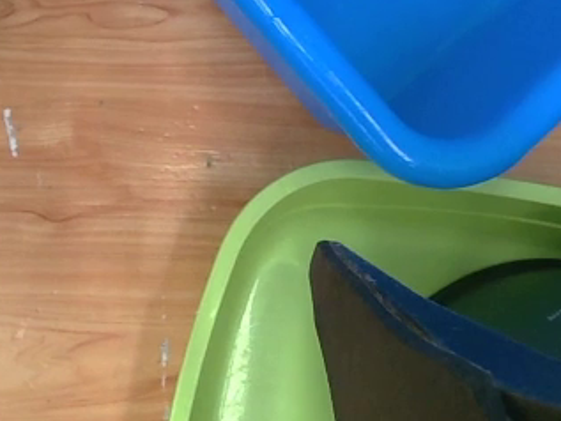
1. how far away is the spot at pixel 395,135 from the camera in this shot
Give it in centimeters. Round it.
27cm
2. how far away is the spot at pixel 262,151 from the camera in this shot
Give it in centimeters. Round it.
38cm
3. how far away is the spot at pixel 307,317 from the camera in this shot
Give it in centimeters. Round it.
38cm
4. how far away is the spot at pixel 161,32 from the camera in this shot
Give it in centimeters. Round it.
37cm
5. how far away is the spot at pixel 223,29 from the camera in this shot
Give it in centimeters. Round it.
38cm
